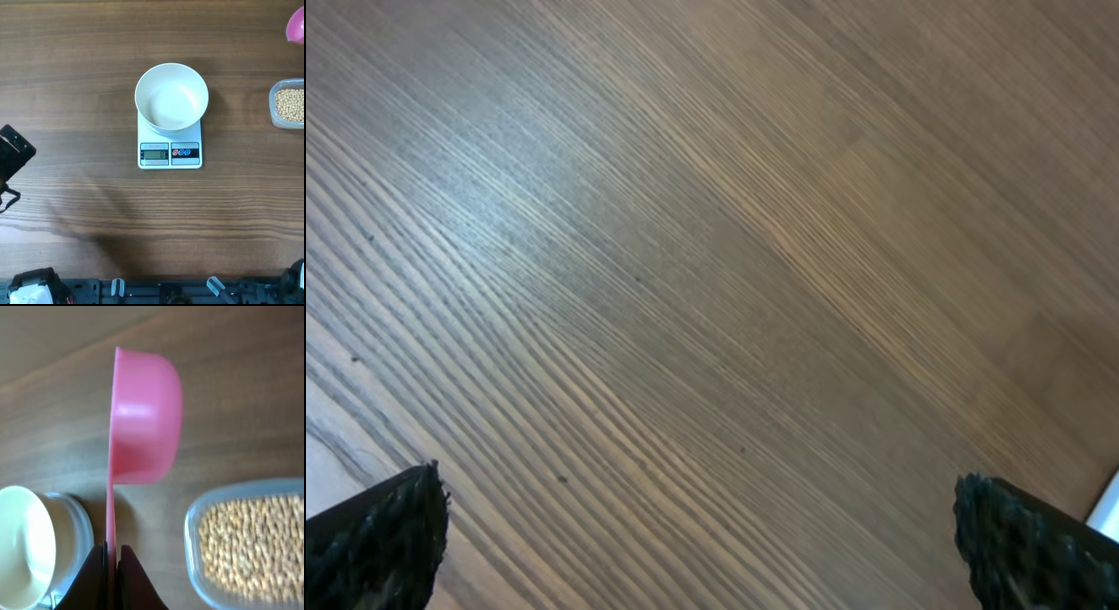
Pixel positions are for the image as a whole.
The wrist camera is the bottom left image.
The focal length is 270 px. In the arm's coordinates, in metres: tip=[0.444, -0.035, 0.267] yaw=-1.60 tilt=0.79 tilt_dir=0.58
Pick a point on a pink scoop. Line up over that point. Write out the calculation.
Pink scoop: pixel (146, 415)
Spot straight below the gripper: (220, 528)
Error right in the picture ≈ 0.007 m (measured in the arm's xy plane; from this camera angle, the point appears left of the landing spot)
Error up in the picture ≈ 0.055 m
Picture right, in the arm's axes = (cos(yaw), sin(yaw)) = (cos(-1.60), sin(-1.60)) = (-0.029, -1.000)
Picture up, in the arm's axes = (-sin(yaw), cos(yaw)) = (1.000, -0.029)
Move = error right · picture right + error up · picture up = 0.007 · (-0.029, -1.000) + 0.055 · (1.000, -0.029) = (0.055, -0.009) m
New position = tip + move = (0.444, -0.035) + (0.055, -0.009) = (0.499, -0.044) m
Length of the move = √(0.055² + (-0.009)²) = 0.056 m
Already lined up (within 0.02 m)? 0.056 ≥ 0.02, so no
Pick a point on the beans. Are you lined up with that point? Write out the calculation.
Beans: pixel (280, 547)
Spot straight below the gripper: (220, 528)
Error right in the picture ≈ 0.051 m
Error up in the picture ≈ -0.016 m
Picture right, in the arm's axes = (cos(yaw), sin(yaw)) = (cos(-1.60), sin(-1.60)) = (-0.029, -1.000)
Picture up, in the arm's axes = (-sin(yaw), cos(yaw)) = (1.000, -0.029)
Move = error right · picture right + error up · picture up = 0.051 · (-0.029, -1.000) + (-0.016) · (1.000, -0.029) = (-0.017, -0.051) m
New position = tip + move = (0.444, -0.035) + (-0.017, -0.051) = (0.427, -0.086) m
Length of the move = √((-0.017)² + (-0.051)²) = 0.054 m
Lined up (within 0.02 m)? 0.054 ≥ 0.02, so no
